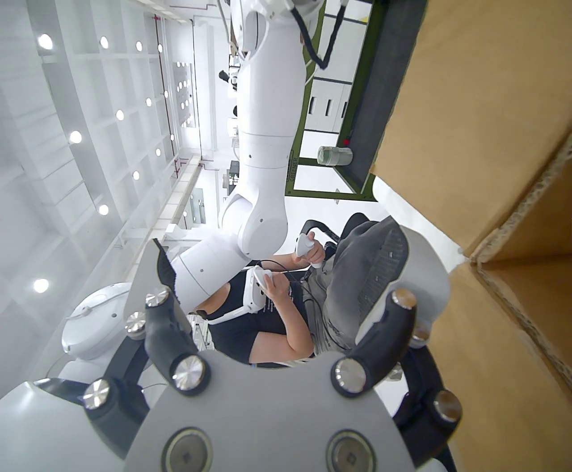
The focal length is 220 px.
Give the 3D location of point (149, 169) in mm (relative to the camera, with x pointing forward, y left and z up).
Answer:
(6116, 3732, 1680)

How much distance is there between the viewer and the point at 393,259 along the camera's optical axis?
3.36 inches

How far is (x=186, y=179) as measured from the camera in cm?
680.3

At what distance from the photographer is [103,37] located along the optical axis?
13.524ft

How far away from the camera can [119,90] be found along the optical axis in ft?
15.764

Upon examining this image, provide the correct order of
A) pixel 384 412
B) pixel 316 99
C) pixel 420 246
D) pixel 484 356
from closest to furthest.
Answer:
pixel 384 412 < pixel 420 246 < pixel 484 356 < pixel 316 99

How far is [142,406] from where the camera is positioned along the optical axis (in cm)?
6.2

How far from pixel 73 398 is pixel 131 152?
260.83 inches

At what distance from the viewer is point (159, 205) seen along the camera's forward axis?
6.553 metres

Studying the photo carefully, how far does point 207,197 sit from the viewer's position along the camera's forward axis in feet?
22.211

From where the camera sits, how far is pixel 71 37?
349.5 cm

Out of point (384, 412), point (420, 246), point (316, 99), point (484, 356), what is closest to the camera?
point (384, 412)

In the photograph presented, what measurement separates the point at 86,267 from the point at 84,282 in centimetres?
32.0

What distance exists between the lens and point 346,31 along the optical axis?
1239 millimetres

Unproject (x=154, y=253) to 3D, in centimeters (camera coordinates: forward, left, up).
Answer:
(10.4, 6.0, -1.3)

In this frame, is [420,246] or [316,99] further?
[316,99]

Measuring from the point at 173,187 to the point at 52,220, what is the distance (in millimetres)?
3325

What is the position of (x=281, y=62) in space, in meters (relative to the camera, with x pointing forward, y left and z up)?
(0.238, -0.005, 0.191)

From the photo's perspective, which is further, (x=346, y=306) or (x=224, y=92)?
(x=224, y=92)

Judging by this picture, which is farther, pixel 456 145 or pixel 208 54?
pixel 208 54

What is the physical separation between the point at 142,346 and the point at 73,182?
5.979 metres

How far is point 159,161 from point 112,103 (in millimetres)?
2013

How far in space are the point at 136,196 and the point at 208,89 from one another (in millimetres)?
3587
